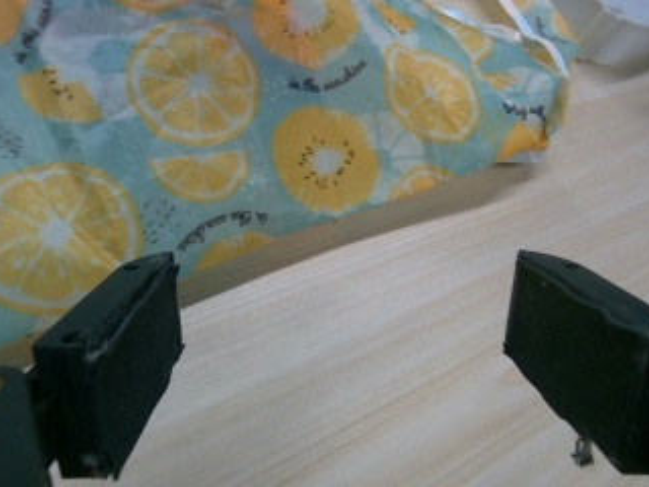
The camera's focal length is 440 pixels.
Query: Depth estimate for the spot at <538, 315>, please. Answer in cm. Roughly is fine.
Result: Depth: 9 cm.
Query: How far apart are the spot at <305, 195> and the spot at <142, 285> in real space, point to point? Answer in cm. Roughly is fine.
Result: Looks like 12 cm.
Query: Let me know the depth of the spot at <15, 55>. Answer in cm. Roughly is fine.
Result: Somewhere near 17 cm.
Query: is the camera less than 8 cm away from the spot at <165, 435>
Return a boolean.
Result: False
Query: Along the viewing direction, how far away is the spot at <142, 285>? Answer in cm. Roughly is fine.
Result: That's 8 cm.
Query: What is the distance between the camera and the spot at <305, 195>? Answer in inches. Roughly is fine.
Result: Depth: 8 in.
